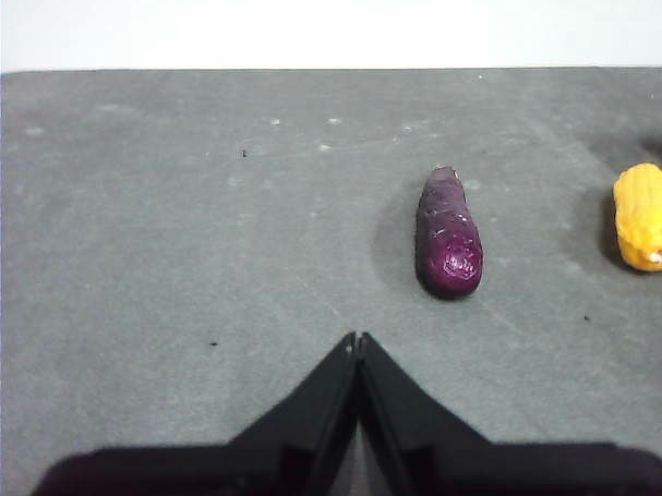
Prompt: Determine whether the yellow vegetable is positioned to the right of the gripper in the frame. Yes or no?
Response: Yes

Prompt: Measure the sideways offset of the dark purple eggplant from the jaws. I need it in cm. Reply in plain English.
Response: 5.5 cm to the right, more or less.

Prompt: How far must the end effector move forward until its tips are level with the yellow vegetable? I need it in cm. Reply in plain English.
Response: 19.3 cm in the pointing direction.

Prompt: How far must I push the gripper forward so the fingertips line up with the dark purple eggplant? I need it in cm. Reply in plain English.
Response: The dark purple eggplant: 16.8 cm.

